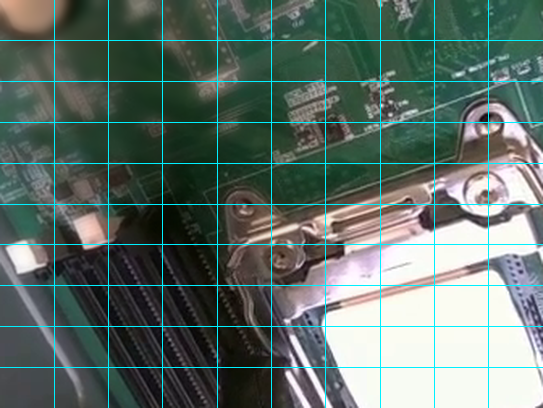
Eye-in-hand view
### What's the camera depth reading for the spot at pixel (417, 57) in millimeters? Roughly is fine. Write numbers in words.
One hundred thirty-two millimetres.

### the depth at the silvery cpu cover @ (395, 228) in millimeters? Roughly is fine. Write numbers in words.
One hundred forty-one millimetres.

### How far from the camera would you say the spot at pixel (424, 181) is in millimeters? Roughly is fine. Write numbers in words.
One hundred thirty-eight millimetres.

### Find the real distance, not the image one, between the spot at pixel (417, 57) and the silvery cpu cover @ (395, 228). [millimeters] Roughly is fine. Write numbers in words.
Thirty-six millimetres.

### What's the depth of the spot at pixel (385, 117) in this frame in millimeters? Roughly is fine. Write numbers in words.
One hundred thirty-eight millimetres.

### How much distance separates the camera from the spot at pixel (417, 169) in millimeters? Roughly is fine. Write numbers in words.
One hundred forty-one millimetres.

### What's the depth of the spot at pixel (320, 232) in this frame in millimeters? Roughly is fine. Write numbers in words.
One hundred forty-four millimetres.

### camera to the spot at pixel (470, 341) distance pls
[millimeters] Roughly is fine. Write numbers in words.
One hundred forty-eight millimetres.

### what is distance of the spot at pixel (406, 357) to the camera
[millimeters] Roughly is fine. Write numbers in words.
One hundred fifty-two millimetres.

